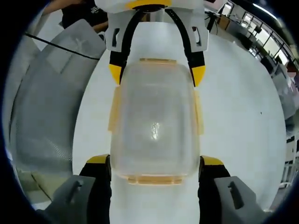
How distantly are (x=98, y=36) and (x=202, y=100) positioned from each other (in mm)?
404

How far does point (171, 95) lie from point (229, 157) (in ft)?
0.668

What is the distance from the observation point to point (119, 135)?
0.110 metres

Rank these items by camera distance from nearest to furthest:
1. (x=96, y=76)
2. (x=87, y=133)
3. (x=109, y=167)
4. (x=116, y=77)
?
(x=109, y=167)
(x=116, y=77)
(x=87, y=133)
(x=96, y=76)

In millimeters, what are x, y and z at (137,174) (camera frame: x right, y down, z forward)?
(-17, 68, 95)

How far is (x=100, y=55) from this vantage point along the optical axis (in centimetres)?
27.6

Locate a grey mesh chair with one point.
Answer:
[47,107]

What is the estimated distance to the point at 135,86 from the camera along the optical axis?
0.131m

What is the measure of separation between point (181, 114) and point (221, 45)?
51.3 centimetres

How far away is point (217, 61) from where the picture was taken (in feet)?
0.868

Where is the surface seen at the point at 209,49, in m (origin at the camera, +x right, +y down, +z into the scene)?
(0.233, -0.263, 0.289)

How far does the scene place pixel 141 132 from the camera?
4.41 inches

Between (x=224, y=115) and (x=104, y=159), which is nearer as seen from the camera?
(x=104, y=159)

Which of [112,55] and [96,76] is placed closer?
[112,55]

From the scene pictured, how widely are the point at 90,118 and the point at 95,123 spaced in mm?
21

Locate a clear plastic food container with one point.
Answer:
[155, 126]

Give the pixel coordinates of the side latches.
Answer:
[114,109]

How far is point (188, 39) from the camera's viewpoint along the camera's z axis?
8.2 cm

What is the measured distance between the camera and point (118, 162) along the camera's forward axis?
0.330 feet

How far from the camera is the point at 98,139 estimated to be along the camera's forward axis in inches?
6.96
